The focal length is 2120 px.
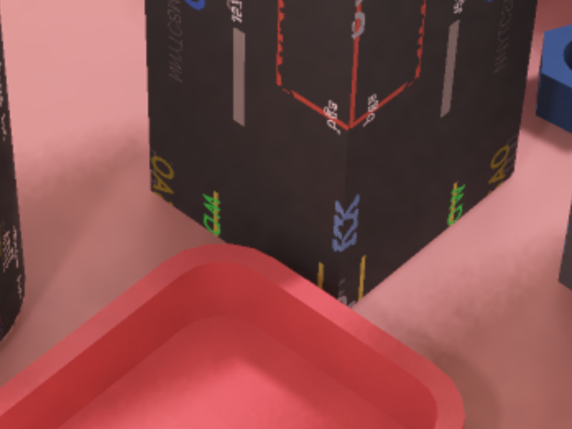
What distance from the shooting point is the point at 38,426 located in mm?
527

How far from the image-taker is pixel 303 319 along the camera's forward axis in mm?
543

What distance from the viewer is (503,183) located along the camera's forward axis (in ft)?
1.983

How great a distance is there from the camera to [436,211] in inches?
22.78

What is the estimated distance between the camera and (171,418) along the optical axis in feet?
1.764
